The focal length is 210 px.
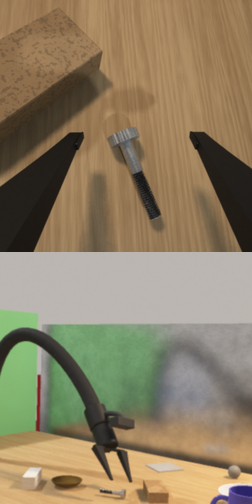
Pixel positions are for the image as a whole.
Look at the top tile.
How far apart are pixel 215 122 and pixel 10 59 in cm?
17.6

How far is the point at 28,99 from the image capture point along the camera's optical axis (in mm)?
139

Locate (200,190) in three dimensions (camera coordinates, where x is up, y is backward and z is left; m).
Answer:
(-0.054, -0.176, -0.063)

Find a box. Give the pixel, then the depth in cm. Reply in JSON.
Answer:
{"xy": [24, 76], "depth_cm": 14.3}

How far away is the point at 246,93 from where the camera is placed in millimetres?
217

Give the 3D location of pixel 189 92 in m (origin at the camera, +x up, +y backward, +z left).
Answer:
(0.032, -0.201, -0.062)

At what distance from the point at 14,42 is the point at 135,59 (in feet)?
0.327

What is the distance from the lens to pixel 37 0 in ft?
0.633

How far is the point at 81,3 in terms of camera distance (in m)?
0.203

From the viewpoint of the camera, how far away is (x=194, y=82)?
0.677 feet

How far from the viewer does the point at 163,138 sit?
18.2cm

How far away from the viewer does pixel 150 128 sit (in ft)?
0.595

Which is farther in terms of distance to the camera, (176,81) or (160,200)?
(176,81)

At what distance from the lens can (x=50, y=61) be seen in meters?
0.150

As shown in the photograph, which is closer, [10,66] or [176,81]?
[10,66]

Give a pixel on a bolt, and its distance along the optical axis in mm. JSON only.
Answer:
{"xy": [135, 168], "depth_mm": 152}

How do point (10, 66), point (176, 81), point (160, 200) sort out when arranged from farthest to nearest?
point (176, 81), point (160, 200), point (10, 66)

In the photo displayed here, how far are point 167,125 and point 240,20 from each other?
0.171 meters

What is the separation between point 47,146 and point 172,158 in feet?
0.329
